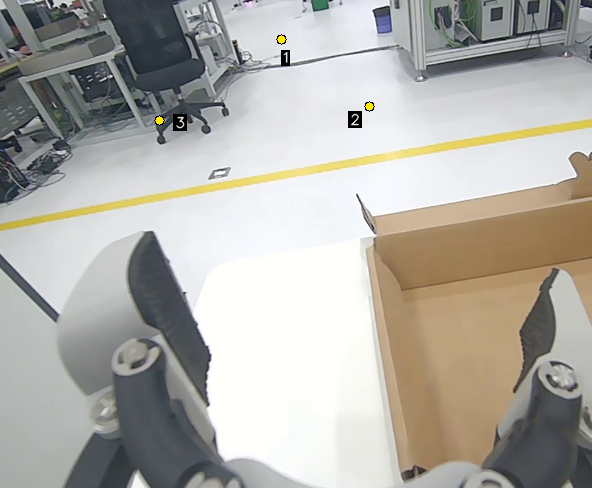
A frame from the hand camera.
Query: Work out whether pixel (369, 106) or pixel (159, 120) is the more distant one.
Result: When pixel (369, 106) and pixel (159, 120) are compared by camera distance, the farther is pixel (159, 120).
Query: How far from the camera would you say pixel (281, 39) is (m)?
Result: Pixel (281, 39) has a depth from the camera of 4.60 m.
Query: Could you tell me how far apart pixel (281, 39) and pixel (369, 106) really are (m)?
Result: As the crow flies, pixel (281, 39) to pixel (369, 106) is 2.58 m.
